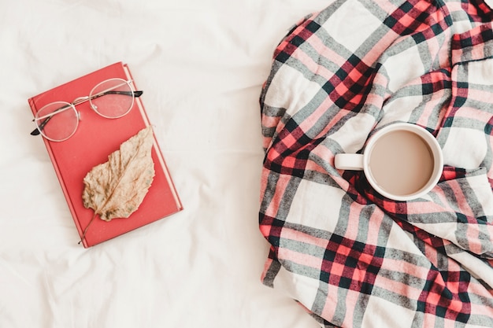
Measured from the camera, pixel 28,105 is eighty centimetres away.
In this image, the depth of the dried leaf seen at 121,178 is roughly seventy-five centimetres.
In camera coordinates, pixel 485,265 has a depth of seventy-one centimetres.
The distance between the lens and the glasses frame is seventy-seven centimetres.
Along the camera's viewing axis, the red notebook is seventy-seven centimetres out.
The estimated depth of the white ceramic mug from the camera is seventy centimetres.
